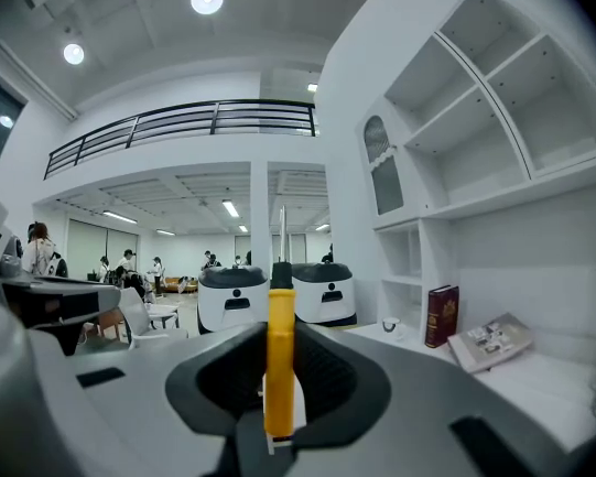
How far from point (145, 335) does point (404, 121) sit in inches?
95.06

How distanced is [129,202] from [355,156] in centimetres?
506.0

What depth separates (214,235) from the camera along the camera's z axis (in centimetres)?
536.7

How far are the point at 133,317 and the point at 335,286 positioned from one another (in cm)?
173.1

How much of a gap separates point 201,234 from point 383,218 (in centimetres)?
584.1

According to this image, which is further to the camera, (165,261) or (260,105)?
(165,261)

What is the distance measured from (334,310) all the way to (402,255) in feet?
2.042

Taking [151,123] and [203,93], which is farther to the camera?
[203,93]

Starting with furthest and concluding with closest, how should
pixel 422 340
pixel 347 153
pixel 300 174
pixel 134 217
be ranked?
pixel 134 217, pixel 300 174, pixel 347 153, pixel 422 340

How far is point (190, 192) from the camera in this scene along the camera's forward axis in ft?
10.369

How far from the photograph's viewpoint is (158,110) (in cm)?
196.9

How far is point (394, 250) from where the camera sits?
0.869 metres

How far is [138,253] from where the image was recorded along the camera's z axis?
181.43 inches

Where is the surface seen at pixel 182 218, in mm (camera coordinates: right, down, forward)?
(-3650, -649, 4541)

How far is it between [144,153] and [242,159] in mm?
1532

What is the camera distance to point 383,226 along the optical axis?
789 mm

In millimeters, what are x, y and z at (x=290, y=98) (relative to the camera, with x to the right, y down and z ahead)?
(-123, -3623, 3587)

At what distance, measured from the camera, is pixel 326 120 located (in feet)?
6.748

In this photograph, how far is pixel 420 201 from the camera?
60.2 centimetres

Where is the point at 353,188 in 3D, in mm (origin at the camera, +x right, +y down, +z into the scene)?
(543, -483, 1576)

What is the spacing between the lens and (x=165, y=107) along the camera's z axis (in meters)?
2.000

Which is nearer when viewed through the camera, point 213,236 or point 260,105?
point 260,105

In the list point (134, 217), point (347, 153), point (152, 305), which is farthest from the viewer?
point (134, 217)
